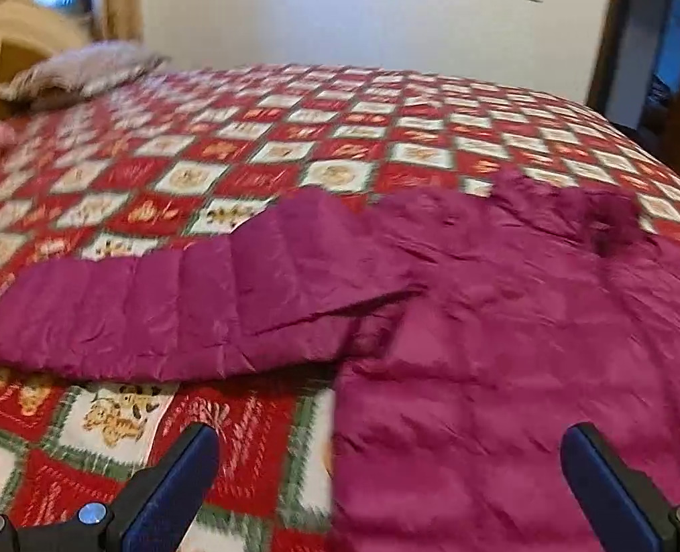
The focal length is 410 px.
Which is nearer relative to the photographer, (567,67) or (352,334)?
(352,334)

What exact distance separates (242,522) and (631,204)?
44.2cm

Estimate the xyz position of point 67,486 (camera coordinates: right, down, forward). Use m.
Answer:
(-0.159, 0.113, 0.174)

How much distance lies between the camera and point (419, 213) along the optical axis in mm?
356

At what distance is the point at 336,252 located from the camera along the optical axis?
10.84 inches

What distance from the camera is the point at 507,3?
1.698 m

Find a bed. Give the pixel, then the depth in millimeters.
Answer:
(264,166), 525 millimeters

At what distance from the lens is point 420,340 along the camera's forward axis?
239mm

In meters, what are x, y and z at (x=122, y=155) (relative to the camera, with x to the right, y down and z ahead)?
(-0.340, -0.190, 0.559)

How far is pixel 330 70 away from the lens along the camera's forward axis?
1147mm

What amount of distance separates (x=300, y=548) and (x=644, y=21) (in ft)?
14.939

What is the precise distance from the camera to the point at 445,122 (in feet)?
2.340

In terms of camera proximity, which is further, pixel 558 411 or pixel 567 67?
pixel 567 67

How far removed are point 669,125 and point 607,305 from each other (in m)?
2.897

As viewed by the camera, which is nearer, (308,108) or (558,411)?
(558,411)

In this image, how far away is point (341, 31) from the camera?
1.898 m

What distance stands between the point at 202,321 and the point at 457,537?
0.200 m

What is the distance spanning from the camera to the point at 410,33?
187.3cm
